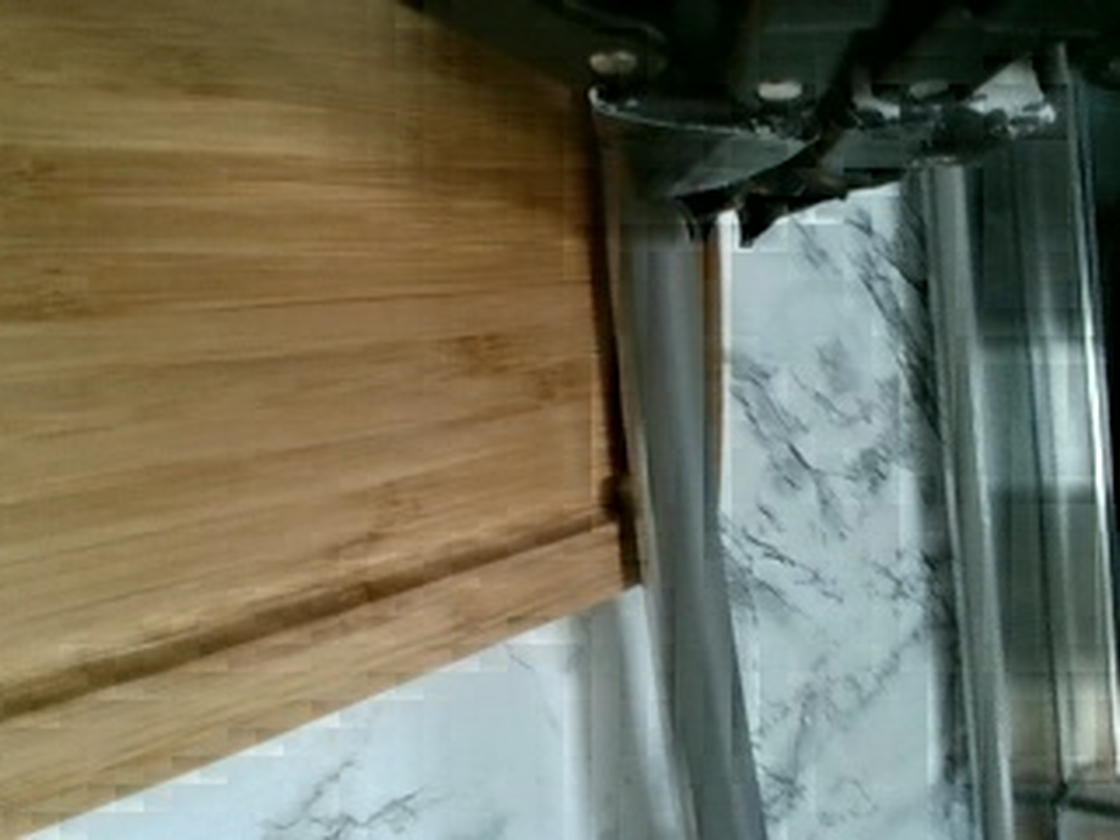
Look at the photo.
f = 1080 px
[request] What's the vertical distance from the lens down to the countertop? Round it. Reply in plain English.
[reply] The camera is 16 centimeters above the countertop.
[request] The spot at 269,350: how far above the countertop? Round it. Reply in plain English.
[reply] Relative to the countertop, the height of the spot at 269,350 is 2 centimeters.
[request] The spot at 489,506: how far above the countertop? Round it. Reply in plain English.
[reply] Relative to the countertop, the height of the spot at 489,506 is 2 centimeters.
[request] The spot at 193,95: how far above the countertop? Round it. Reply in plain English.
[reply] The spot at 193,95 is 2 centimeters above the countertop.
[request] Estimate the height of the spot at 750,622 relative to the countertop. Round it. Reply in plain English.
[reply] Relative to the countertop, the height of the spot at 750,622 is 0 centimeters.
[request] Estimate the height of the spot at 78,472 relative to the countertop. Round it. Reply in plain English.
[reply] The spot at 78,472 is 2 centimeters above the countertop.
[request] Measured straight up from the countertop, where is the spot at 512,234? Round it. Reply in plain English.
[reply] Measured up from the countertop, the spot at 512,234 is at 2 centimeters.
